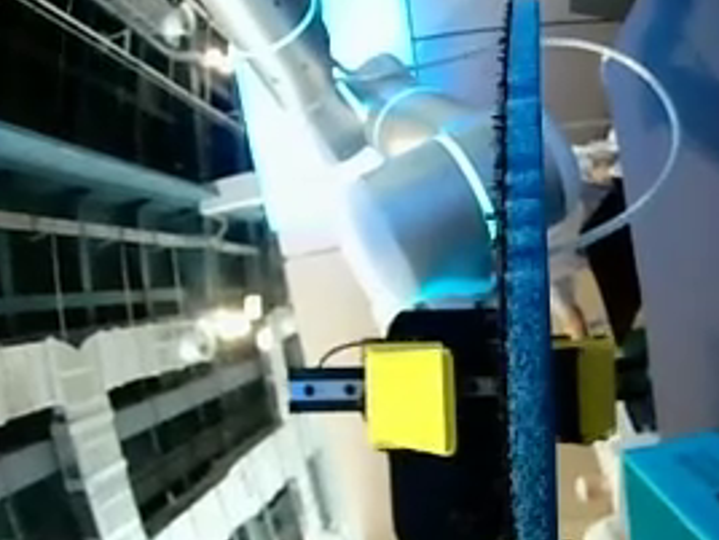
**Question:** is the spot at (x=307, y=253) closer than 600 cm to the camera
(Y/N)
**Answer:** Y.

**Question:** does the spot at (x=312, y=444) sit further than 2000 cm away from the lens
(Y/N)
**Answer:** N.

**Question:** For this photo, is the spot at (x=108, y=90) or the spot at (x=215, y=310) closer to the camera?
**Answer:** The spot at (x=108, y=90).

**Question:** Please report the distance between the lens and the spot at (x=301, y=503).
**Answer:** 659 cm.

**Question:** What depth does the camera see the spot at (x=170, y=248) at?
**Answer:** 609 cm.

